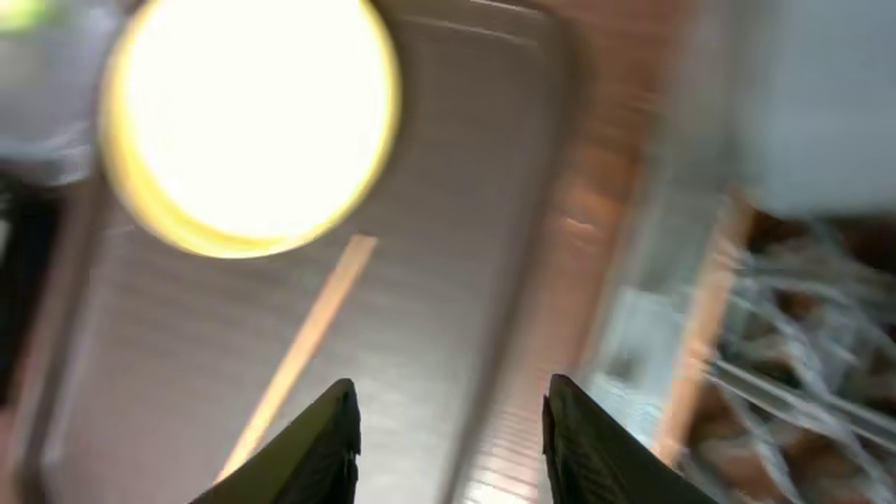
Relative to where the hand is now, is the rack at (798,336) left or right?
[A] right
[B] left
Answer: A
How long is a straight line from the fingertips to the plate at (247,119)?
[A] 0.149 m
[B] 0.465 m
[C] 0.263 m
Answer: C
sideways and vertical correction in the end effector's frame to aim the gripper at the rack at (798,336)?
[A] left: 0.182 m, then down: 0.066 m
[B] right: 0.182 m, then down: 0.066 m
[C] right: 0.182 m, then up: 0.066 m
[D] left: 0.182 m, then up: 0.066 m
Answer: B
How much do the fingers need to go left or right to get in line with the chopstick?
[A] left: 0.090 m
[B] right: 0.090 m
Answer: A
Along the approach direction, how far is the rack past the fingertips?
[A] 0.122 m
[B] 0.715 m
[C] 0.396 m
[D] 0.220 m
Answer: A
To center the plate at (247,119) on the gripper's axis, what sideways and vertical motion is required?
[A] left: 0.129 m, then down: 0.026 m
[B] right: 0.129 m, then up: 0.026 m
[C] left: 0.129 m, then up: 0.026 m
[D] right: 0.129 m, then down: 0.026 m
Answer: C
